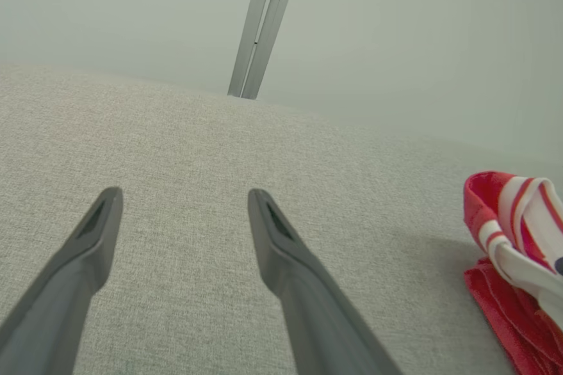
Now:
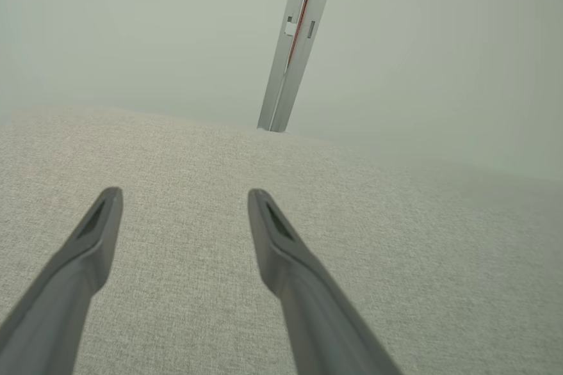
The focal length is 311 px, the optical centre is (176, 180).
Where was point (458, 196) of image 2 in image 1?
[419, 166]
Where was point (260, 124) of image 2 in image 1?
[231, 89]
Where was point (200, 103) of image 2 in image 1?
[168, 66]
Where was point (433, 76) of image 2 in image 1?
[407, 44]
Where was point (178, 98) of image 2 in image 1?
[144, 59]
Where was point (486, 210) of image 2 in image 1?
[446, 181]
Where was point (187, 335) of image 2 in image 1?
[113, 316]
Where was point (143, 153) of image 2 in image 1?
[89, 115]
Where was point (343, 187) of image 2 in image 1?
[303, 155]
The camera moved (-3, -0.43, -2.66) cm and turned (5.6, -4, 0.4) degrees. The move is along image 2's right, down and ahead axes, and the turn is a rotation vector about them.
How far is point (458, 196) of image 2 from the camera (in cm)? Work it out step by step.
Match in image 1: (419, 166)
Lens distortion: too large to triangulate
Estimated depth ≈ 35.4 cm
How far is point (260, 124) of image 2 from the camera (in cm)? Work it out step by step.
Match in image 1: (231, 89)
Lens distortion: small
Corrected for the turn = (231, 89) rotated by (-5.6, 4, -0.4) degrees = (252, 120)
Disparity in x = 252 − 260 = -8 px, too small to triangulate
Estimated depth ≈ 81.8 cm
